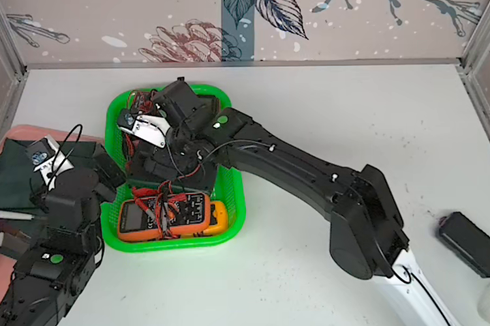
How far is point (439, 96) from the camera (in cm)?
116.7
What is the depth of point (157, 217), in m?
0.861
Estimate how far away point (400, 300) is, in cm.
62.0
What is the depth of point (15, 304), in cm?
53.5
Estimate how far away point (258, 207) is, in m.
0.978
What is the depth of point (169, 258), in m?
0.903
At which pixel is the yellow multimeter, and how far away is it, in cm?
(218, 225), 89.6 cm
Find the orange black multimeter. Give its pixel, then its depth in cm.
(169, 214), 86.4 cm
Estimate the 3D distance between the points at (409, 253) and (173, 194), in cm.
43.4
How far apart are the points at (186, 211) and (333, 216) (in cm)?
36.4
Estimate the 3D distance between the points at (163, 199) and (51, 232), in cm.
28.3
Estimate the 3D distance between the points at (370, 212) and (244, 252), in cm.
35.3
